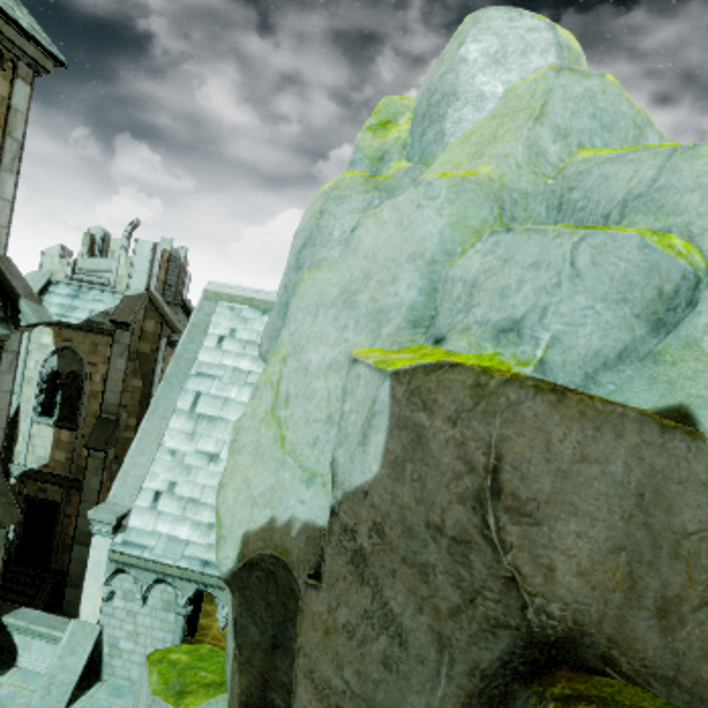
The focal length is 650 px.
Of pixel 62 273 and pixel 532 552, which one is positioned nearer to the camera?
pixel 532 552

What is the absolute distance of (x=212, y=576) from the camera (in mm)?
13687

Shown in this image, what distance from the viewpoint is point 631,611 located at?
159 inches

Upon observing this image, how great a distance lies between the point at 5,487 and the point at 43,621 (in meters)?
3.23

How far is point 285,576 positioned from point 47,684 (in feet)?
34.1

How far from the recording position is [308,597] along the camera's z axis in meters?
5.22

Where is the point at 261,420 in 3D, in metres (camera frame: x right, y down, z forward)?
(-1.04, 0.72, 6.96)

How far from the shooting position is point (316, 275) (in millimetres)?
7353

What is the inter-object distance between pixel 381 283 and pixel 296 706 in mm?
3709

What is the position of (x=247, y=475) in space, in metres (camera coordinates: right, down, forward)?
(-1.14, 1.27, 6.68)

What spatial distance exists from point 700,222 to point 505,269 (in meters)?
1.34

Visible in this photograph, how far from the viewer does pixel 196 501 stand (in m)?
15.0

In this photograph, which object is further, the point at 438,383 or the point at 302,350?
the point at 302,350

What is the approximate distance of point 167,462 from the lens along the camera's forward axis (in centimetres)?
1561

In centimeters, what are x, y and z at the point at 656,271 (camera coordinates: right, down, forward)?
(197, -54, 462)

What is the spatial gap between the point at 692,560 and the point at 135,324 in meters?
22.3

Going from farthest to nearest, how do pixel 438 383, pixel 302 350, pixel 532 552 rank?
pixel 302 350 → pixel 438 383 → pixel 532 552

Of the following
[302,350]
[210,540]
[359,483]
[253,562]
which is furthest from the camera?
[210,540]

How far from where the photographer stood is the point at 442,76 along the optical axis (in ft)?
31.3

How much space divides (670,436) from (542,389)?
32.4 inches

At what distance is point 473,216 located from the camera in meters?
6.02

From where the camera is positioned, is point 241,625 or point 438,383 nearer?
point 438,383

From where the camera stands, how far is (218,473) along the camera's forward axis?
15.6 metres
